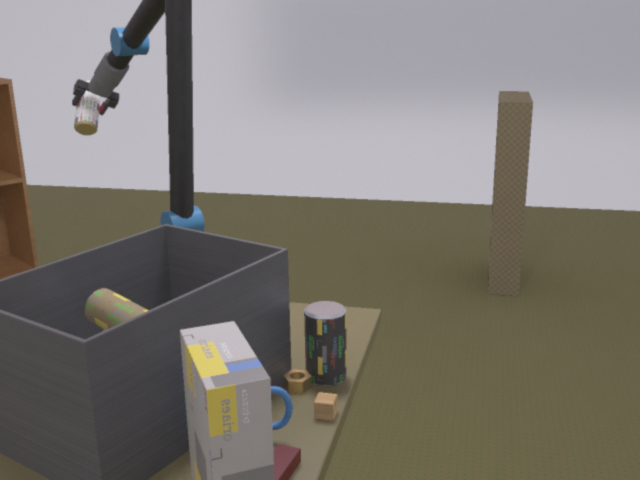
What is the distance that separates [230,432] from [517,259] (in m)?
3.072

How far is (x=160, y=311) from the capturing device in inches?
34.69

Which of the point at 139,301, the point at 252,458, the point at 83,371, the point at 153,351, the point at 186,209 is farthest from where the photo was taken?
the point at 186,209

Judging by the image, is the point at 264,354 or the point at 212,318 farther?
the point at 264,354

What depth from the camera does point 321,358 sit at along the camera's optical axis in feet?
3.637

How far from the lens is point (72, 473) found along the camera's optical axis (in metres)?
0.878

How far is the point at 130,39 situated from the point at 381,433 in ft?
5.299

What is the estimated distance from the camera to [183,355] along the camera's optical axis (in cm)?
84.3

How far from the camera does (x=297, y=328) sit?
4.385ft

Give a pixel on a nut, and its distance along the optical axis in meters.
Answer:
(297, 381), 1.104 meters

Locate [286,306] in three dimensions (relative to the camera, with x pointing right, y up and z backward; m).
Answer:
(-0.052, -0.103, -1.111)

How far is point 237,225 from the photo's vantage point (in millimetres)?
4966

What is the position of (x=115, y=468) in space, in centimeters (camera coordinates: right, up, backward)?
(-24.6, -27.5, -86.0)

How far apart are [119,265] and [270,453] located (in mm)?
509

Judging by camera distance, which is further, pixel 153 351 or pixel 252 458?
pixel 153 351

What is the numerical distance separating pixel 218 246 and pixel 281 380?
0.238 metres

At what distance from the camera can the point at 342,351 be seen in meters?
1.118

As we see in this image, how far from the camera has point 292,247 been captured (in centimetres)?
448.5
